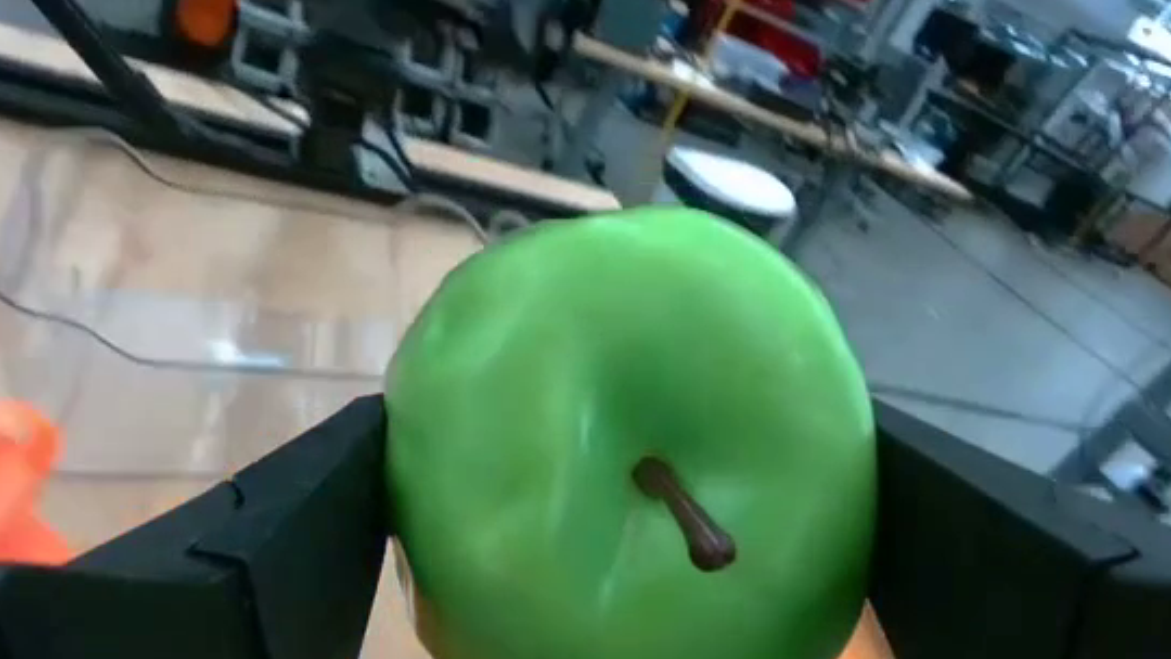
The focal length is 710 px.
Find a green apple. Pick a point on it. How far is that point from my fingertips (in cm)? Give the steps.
Where the fingertips would meet: at (607, 421), depth ~ 10.9 cm
Green apple: at (629, 417), depth ~ 8.4 cm
Forward = object depth - fingertip depth = 8.4 - 10.9 = -2.5 cm
Right of the fingertips ~ 0.0 cm
Down from the fingertips ~ -0.5 cm
Distance = sqrt(forward**2 + right**2 + down**2) = sqrt((-2.5)**2 + 0.0**2 + (-0.5)**2) = 2.5 cm
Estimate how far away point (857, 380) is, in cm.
8.9
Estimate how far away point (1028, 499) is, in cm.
6.9
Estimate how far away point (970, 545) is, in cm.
7.2
